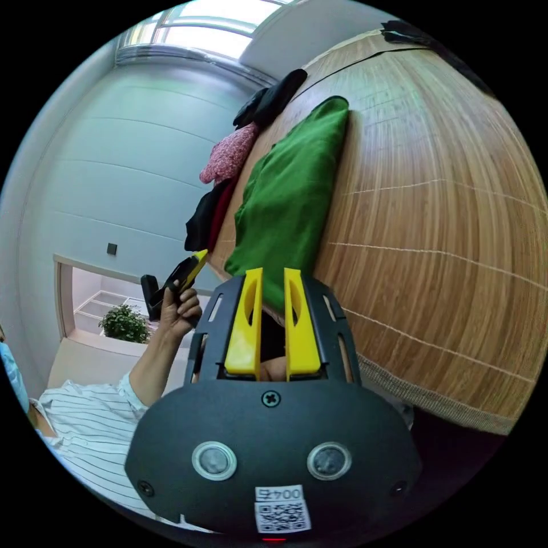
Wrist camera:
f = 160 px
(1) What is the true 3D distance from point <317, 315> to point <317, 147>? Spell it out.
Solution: Twenty-five centimetres.
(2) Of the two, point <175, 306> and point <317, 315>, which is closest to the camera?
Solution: Point <317, 315>.
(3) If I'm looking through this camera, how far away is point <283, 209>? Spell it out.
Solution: Twenty-five centimetres.
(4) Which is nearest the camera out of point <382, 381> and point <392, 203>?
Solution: Point <382, 381>.
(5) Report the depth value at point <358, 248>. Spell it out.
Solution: Seventeen centimetres.
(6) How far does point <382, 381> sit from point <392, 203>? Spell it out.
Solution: Eighteen centimetres.
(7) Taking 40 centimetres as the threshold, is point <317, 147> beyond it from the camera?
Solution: No.
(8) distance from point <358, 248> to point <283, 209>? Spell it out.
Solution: Fourteen centimetres.
